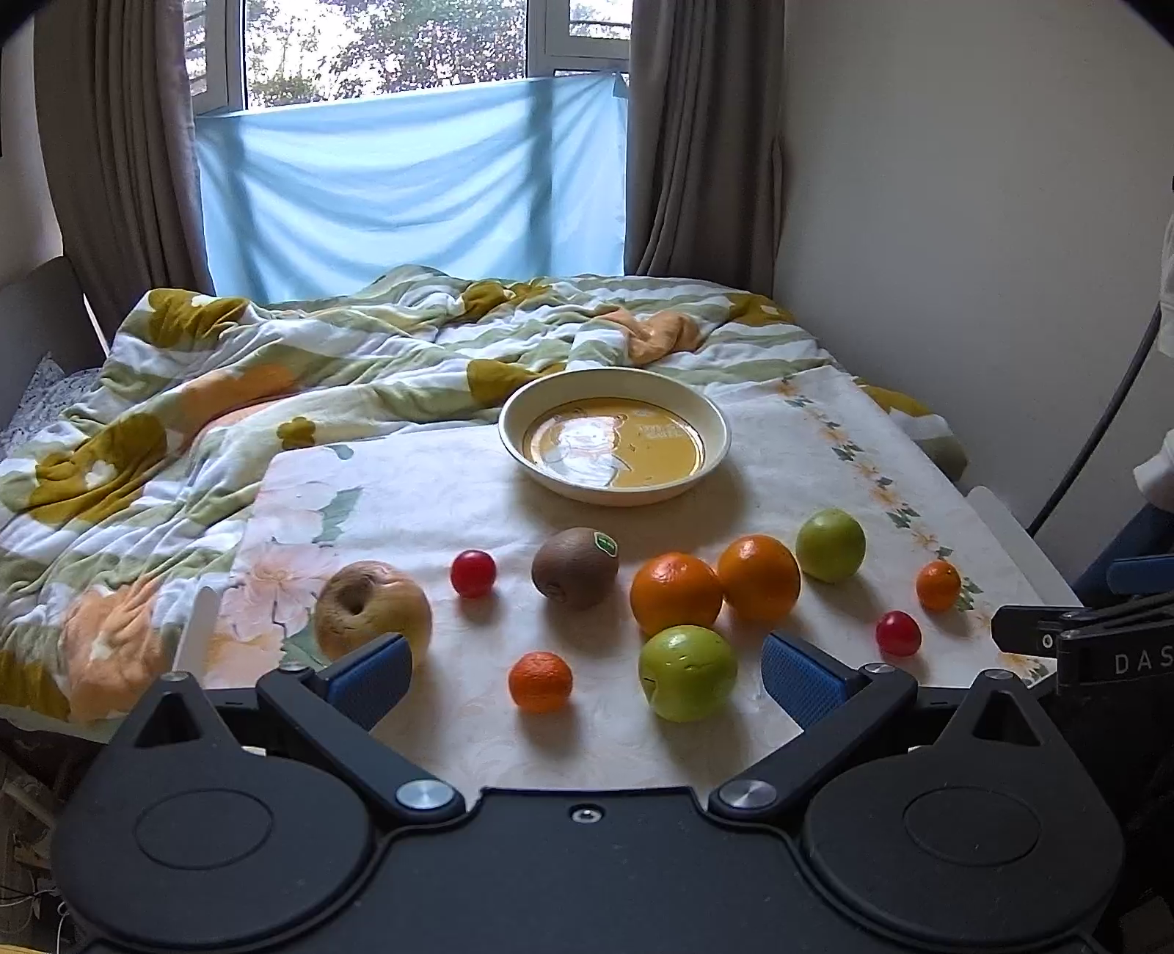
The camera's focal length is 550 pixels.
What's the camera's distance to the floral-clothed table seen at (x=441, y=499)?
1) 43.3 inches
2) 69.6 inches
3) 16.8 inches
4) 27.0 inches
3
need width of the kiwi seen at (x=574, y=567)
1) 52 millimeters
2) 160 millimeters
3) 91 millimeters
1
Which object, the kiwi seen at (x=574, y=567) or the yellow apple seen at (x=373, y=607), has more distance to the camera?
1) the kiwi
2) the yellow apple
1
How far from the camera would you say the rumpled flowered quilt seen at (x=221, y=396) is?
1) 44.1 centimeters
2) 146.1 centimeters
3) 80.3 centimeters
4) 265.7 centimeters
3
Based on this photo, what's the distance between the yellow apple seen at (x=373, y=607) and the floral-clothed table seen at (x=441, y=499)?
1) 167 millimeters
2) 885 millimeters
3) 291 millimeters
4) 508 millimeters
1
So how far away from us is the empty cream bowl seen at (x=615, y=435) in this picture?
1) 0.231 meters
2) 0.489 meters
2
